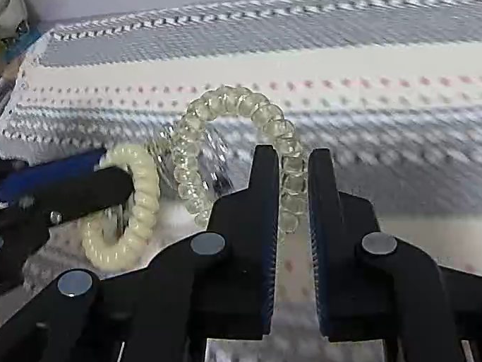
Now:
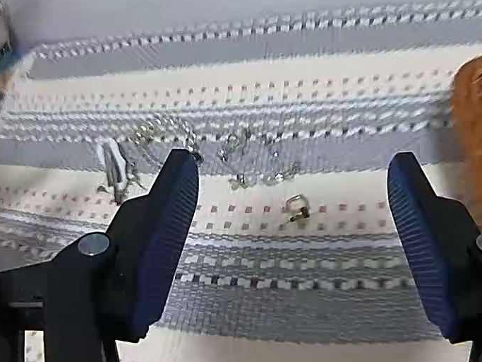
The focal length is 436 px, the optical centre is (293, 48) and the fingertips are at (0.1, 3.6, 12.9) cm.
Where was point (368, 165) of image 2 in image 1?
[457, 211]
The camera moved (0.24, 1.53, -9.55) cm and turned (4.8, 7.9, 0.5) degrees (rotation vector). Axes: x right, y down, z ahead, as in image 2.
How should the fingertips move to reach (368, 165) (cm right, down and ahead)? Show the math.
Same point in image 1: (457, 211)
Lens distortion: too large to triangulate
Depth ≈ 29.4 cm
Right of the camera ≈ 5.3 cm
Down from the camera ≈ 8.2 cm
From the fingertips = (right, down, depth) - fingertips = (5.3, 8.2, 29.4) - (0.1, 3.6, 12.9) = (5.2, 4.6, 16.5) cm
Is that point where the fingertips would close? no
